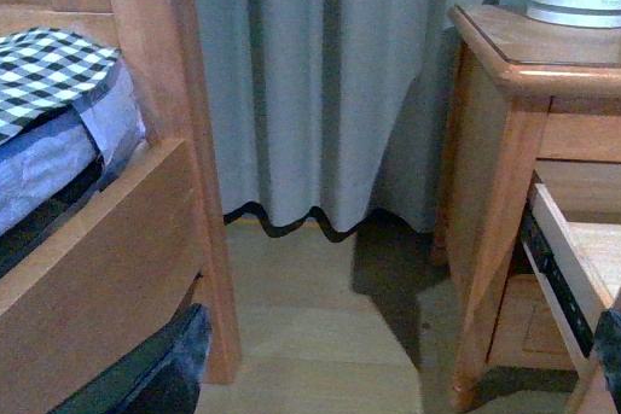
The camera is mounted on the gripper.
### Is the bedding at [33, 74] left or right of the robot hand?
Left, that's it.

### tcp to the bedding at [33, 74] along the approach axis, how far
I'd say 11.7 in.

